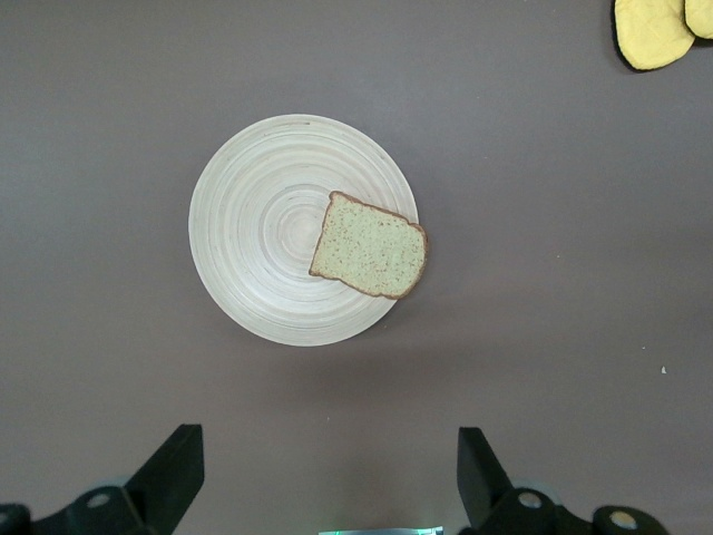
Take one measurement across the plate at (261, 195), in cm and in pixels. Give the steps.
Real size ≈ 29.4 cm
Endpoints: (268, 338), (330, 119)
Size in pixels = sqrt((330 - 268)^2 + (338 - 119)^2) = 228 px
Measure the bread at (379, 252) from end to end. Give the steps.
Real size ≈ 13.8 cm
Endpoints: (322, 232), (423, 268)
Size in pixels = sqrt((423 - 322)^2 + (268 - 232)^2) = 107 px
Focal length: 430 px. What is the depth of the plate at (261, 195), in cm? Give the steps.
Distance from the camera = focal length * real size / size in pixels = 430 * 29.4 / 228 = 55.4 cm
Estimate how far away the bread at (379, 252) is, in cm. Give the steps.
Distance from the camera = focal length * real size / size in pixels = 430 * 13.8 / 107 = 55.5 cm
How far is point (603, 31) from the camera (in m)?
0.530
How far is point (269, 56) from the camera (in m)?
0.554
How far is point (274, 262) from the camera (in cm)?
59.1
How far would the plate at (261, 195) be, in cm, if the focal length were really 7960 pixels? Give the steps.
Distance from the camera = focal length * real size / size in pixels = 7960 * 29.4 / 228 = 1026.4 cm
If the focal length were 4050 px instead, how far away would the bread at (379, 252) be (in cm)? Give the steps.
Distance from the camera = focal length * real size / size in pixels = 4050 * 13.8 / 107 = 522.3 cm
